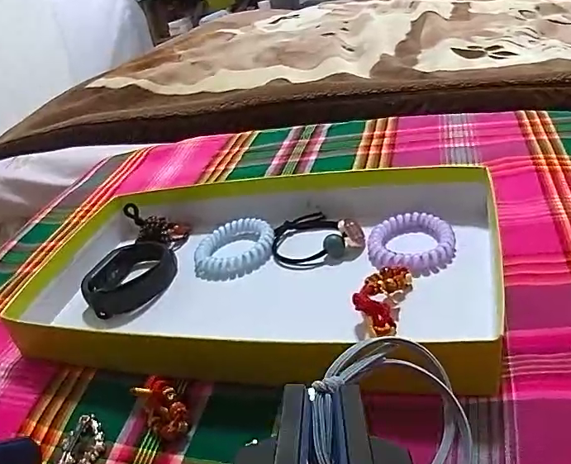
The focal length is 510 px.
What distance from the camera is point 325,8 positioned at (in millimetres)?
1674

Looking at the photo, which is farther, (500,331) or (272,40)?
(272,40)

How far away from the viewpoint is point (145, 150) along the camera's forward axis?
0.562 m

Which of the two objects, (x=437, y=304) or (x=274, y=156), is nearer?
(x=437, y=304)

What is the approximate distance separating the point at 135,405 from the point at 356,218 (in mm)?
180

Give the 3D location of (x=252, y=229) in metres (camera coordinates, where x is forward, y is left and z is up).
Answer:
(0.341, 0.022, 0.001)

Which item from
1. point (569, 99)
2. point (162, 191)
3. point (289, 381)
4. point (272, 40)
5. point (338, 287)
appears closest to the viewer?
point (289, 381)

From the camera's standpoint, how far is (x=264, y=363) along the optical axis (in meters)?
0.215

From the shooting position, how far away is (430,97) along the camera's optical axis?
22.43 inches

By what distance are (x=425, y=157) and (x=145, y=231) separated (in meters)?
0.222

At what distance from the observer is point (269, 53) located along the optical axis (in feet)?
3.587

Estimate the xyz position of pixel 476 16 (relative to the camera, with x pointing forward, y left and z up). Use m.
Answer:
(1.204, -0.496, 0.583)

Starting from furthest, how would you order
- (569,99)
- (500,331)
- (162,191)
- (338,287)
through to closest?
(569,99)
(162,191)
(338,287)
(500,331)

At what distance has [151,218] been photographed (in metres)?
0.356

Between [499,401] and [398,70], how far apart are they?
2.220ft

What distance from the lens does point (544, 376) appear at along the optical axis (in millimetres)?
192

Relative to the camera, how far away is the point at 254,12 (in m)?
1.874

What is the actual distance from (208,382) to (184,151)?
0.332 meters

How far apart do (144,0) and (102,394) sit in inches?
101.28

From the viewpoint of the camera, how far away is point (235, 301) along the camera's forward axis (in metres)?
0.285

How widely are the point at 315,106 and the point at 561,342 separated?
0.475 metres

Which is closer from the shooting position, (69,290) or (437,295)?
(437,295)

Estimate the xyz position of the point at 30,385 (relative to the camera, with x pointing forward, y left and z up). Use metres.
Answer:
(0.263, 0.151, -0.087)
